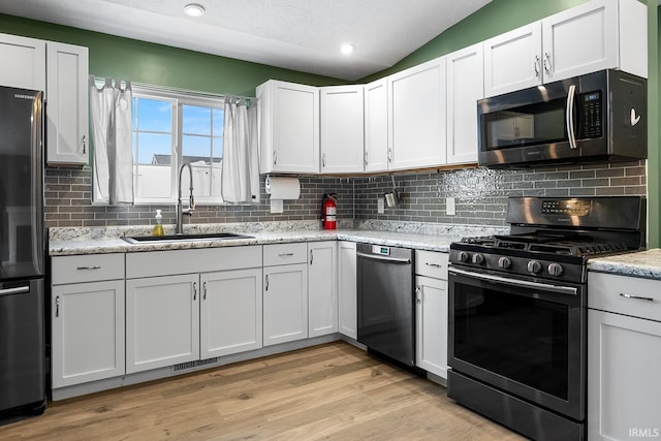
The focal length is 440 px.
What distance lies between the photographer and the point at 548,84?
7.61ft

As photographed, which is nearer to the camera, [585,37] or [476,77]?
[585,37]

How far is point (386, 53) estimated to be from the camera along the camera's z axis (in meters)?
3.79

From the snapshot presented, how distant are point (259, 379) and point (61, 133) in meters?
1.98

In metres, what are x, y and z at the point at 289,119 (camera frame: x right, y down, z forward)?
(-0.34, -0.84, 3.69)

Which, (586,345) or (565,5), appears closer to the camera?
(586,345)

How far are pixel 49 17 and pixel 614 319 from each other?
3.67m

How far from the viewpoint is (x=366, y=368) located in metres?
3.06

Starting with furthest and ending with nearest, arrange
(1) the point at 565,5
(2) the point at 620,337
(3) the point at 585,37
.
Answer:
1. (1) the point at 565,5
2. (3) the point at 585,37
3. (2) the point at 620,337

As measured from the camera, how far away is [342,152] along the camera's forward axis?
381 cm

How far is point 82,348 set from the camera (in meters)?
2.55

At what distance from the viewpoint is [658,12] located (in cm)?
288

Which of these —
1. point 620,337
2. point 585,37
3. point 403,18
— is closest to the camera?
point 620,337

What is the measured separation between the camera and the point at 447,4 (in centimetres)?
314

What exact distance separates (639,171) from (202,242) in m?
2.56

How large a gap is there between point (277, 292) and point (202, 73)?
188 centimetres

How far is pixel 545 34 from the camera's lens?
2.42 metres

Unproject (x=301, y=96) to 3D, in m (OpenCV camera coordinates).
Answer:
(-0.25, -1.05, 3.74)

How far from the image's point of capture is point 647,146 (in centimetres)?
227

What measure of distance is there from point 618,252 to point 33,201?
9.67 ft

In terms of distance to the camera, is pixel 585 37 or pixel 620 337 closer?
pixel 620 337

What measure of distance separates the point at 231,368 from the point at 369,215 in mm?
1947

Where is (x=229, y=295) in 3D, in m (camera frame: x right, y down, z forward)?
(-0.69, 0.52, 3.03)
